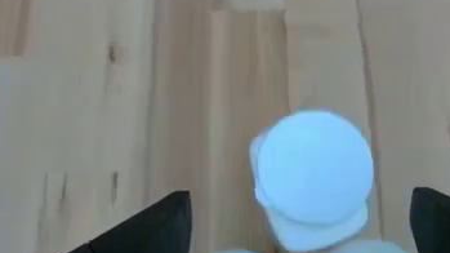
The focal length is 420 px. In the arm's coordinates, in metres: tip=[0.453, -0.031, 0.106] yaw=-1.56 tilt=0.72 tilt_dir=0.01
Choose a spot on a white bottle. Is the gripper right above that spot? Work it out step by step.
White bottle: pixel (312, 168)
Going straight down, the gripper lands at: (293, 225)
Gap right in the image ≈ 0.006 m
Gap up in the image ≈ 0.018 m
Image right, in the arm's axes = (cos(yaw), sin(yaw)) = (cos(-1.56), sin(-1.56)) = (0.011, -1.000)
Image up, in the arm's axes = (-sin(yaw), cos(yaw)) = (1.000, 0.011)
Move = gap right × image right + gap up × image up = 0.006 × (0.011, -1.000) + 0.018 × (1.000, 0.011) = (0.018, -0.006) m
Goal = tip + move = (0.453, -0.031) + (0.018, -0.006) = (0.471, -0.037) m
Length of the move = √(0.018² + (-0.006)²) = 0.019 m
Lined up (within 0.02 m)? 0.019 < 0.02, so yes
